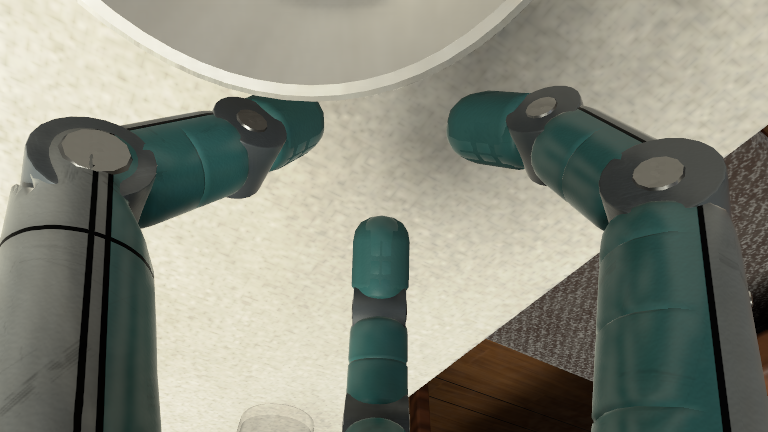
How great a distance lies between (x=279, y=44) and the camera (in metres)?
0.090

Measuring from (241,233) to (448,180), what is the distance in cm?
10.6

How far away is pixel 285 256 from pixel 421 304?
82 millimetres

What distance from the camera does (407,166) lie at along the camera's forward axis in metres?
0.206

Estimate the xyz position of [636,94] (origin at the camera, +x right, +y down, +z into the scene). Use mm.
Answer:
(97, -47, 182)

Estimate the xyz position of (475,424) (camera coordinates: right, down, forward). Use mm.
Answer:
(393, 896, 2029)

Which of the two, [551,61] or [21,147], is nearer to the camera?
[551,61]

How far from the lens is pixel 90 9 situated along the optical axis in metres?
0.072

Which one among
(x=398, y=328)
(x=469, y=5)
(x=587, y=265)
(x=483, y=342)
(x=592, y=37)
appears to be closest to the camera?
(x=469, y=5)

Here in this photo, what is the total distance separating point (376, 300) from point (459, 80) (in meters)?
0.091

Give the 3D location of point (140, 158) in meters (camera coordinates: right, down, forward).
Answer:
(-0.040, -0.009, 0.077)

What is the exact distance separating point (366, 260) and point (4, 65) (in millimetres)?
160

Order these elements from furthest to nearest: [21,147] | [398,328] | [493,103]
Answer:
[21,147], [398,328], [493,103]

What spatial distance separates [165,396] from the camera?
346 mm

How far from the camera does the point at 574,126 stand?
0.301ft

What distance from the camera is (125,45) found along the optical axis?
17.3 cm

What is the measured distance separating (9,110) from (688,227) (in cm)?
23.6

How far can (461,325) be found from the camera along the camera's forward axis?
28.2 centimetres

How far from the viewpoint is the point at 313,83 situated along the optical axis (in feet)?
0.264

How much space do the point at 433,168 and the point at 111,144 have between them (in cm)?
14.8

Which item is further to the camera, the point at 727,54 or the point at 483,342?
the point at 483,342

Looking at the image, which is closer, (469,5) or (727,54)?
(469,5)

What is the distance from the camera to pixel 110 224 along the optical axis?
0.066 meters
